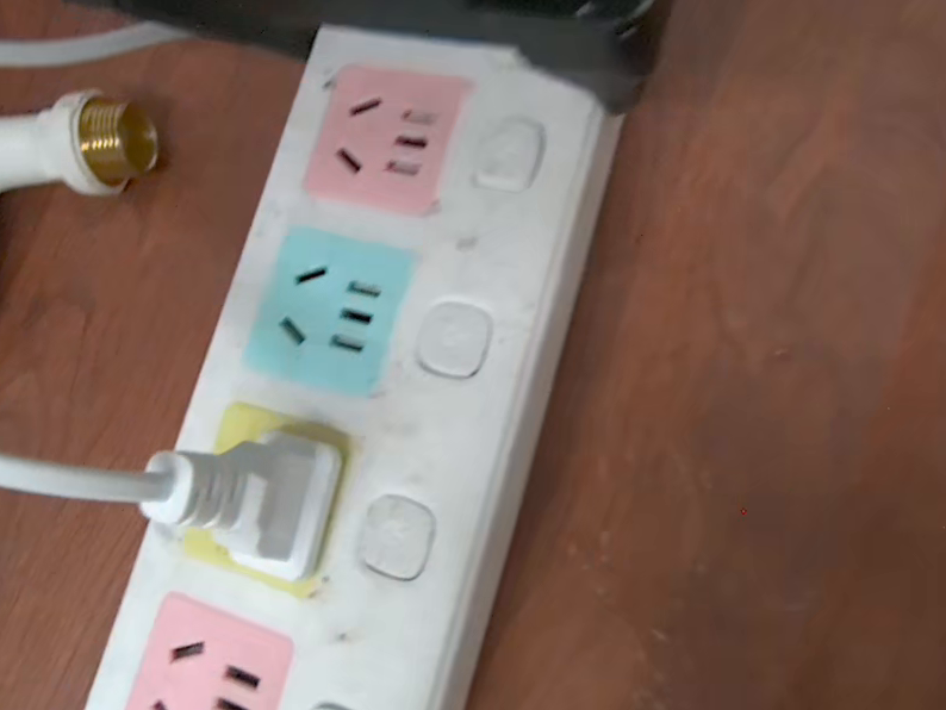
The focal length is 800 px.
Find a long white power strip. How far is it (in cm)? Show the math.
Position in the image: (269, 697)
Edge pixels: (140, 554), (473, 669)
Size in the image = sqrt((473 - 140)**2 + (669 - 554)**2) = 352 px
Actual size ~ 7.6 cm
Distance = focal length * actual size / size in the image = 800 * 7.6 / 352 = 17.3 cm
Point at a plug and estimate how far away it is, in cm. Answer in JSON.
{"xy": [254, 493], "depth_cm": 15.5}
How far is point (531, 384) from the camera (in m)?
0.165
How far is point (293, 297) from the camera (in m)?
0.182
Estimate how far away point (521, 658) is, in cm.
18.0
